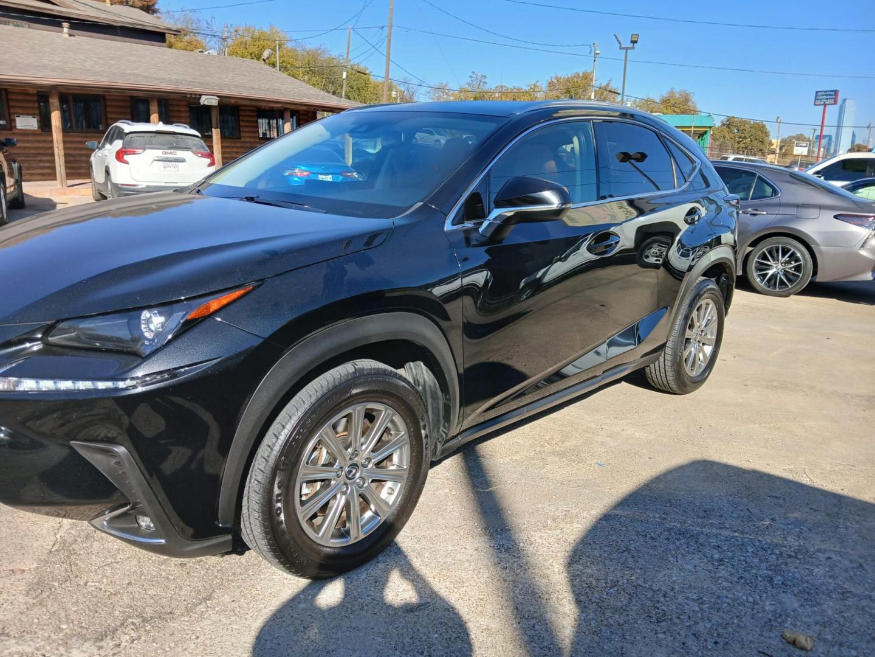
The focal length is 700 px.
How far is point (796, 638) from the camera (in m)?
2.428
